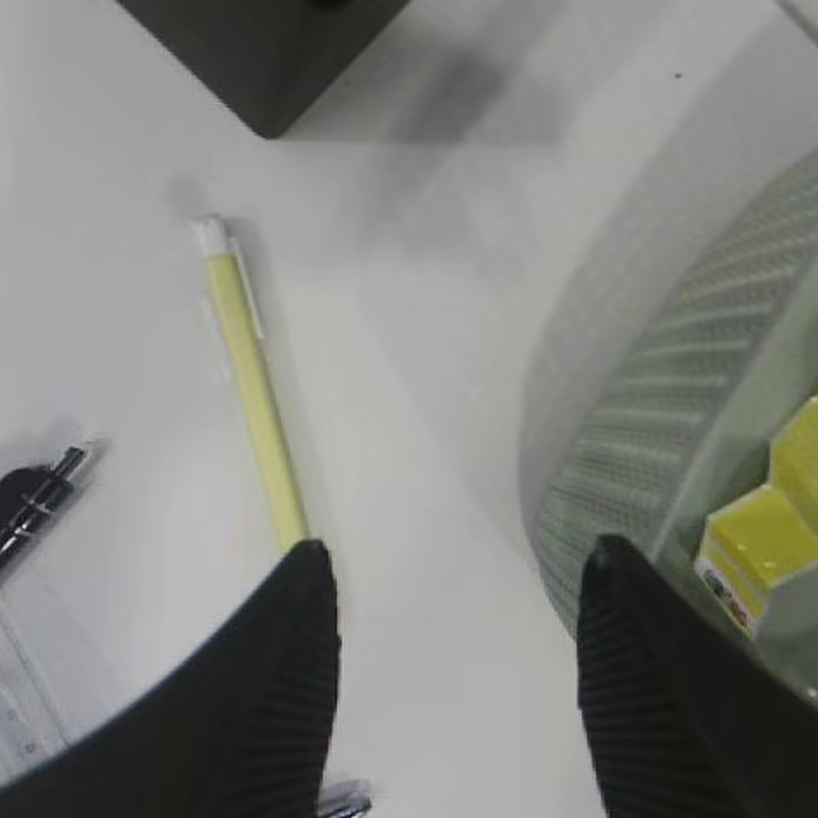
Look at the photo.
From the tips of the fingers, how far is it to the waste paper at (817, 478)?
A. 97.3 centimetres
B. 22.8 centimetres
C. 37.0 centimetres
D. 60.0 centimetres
B
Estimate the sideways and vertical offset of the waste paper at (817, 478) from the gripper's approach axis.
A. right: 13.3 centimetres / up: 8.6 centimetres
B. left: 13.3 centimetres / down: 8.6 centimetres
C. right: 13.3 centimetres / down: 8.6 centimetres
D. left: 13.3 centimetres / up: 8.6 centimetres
C
